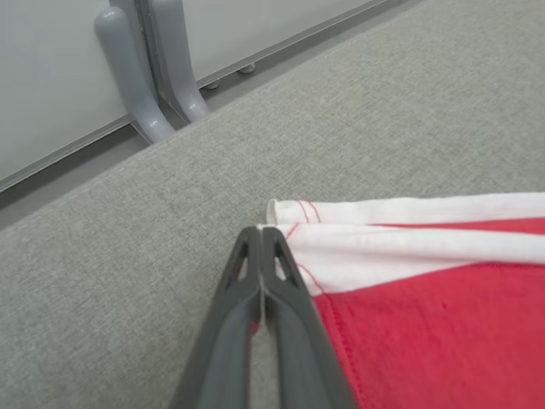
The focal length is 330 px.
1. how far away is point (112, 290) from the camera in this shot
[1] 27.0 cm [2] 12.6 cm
2
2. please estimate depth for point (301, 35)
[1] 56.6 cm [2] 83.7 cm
1
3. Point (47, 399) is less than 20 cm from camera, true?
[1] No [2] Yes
2
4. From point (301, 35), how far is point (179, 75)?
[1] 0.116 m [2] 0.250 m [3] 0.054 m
2
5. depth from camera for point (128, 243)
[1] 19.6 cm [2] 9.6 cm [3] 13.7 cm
3
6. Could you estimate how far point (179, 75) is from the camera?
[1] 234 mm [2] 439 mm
2
